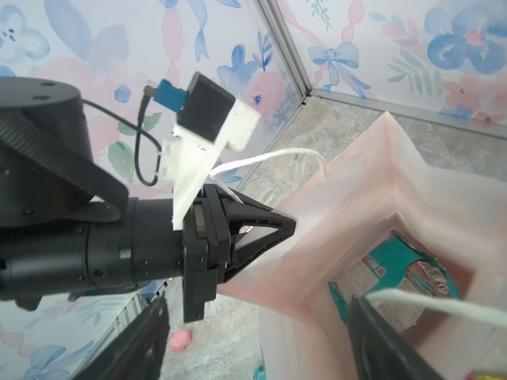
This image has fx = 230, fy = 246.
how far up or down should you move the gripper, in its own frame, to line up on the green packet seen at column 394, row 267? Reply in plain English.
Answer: The TCP, moving up or down in the gripper frame to center on the green packet seen at column 394, row 267, needs to go 0.171 metres down.
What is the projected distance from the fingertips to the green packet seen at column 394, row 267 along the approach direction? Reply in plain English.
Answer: To be level with the green packet seen at column 394, row 267, the gripper must still advance 0.180 metres.
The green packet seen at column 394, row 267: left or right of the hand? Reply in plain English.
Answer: For alignment with the green packet seen at column 394, row 267, the direction of travel is right.
